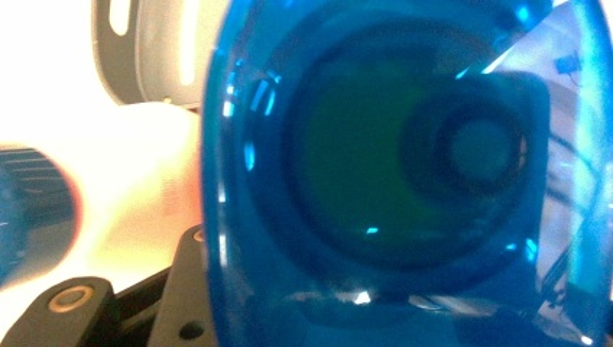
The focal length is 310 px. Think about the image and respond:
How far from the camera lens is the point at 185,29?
0.188m

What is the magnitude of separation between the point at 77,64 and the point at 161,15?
62 millimetres

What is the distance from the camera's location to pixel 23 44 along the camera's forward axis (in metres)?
0.195

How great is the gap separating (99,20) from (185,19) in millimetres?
46

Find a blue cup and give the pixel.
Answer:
(376,174)

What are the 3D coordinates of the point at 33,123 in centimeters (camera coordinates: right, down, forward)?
(-17.2, -3.1, 19.7)

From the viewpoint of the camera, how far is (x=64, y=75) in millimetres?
194

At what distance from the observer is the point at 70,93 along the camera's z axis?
195 mm

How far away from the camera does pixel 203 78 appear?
0.188 meters

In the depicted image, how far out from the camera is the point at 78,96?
0.638 feet

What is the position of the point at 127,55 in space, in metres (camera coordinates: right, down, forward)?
(-0.101, -0.067, 0.178)

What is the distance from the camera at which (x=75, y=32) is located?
0.632ft

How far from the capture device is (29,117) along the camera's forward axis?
197 millimetres
